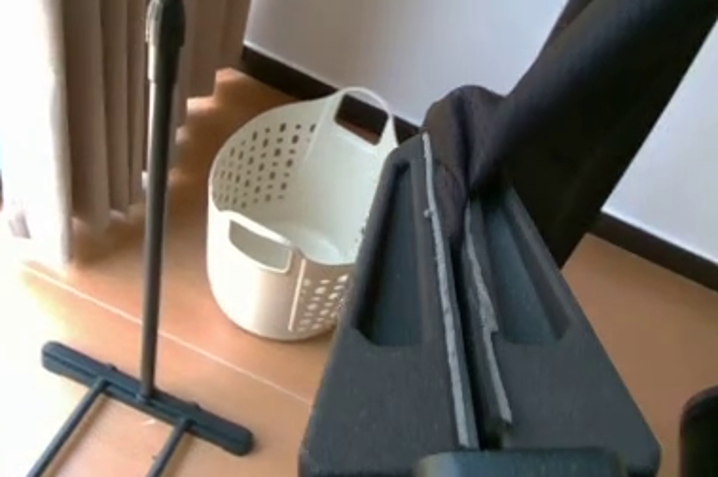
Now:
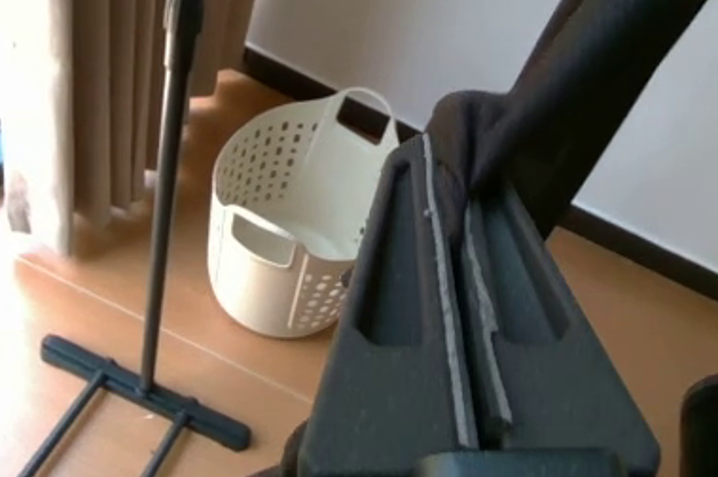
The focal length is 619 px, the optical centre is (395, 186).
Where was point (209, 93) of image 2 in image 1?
[208, 93]
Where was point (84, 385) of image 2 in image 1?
[85, 391]
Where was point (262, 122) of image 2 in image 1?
[259, 123]
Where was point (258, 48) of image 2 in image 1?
[257, 46]
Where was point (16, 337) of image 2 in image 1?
[19, 344]
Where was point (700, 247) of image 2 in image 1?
[705, 240]
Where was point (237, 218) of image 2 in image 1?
[233, 224]
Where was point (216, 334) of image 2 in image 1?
[218, 337]
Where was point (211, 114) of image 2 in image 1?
[210, 114]
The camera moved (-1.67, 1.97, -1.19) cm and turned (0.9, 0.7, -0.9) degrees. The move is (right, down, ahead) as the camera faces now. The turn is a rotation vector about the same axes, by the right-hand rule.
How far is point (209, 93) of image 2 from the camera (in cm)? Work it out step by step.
In image 1: (208, 93)
Lens distortion: small
Without the rotation = (208, 93) rotated by (-0.9, -0.7, 0.9) degrees = (202, 100)
Disparity in x = 202 - 209 = -7 px, too small to triangulate
Estimated depth ≈ 166.6 cm
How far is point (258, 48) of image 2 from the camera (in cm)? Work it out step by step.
In image 1: (257, 46)
Lens distortion: small
Without the rotation = (257, 46) rotated by (-0.9, -0.7, 0.9) degrees = (252, 54)
Disparity in x = 252 - 258 = -6 px, too small to triangulate
Estimated depth ≈ 177.6 cm
